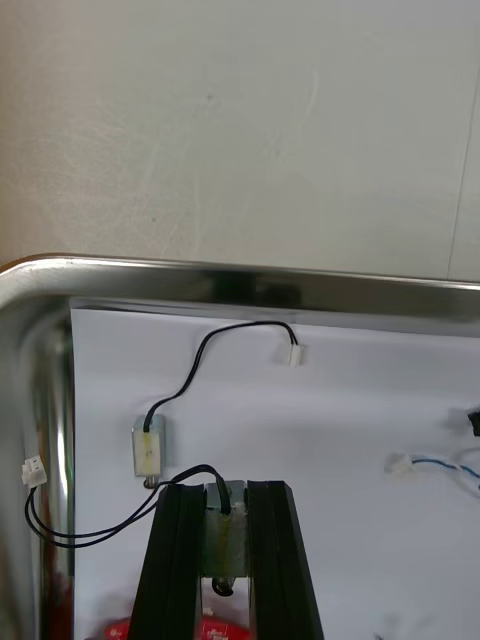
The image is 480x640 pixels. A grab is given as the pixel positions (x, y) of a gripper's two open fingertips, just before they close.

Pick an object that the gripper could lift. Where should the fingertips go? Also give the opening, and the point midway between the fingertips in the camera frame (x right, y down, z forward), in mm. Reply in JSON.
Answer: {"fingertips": [[109, 449], [193, 444]], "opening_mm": 33, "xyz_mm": [-31, 54, 153]}

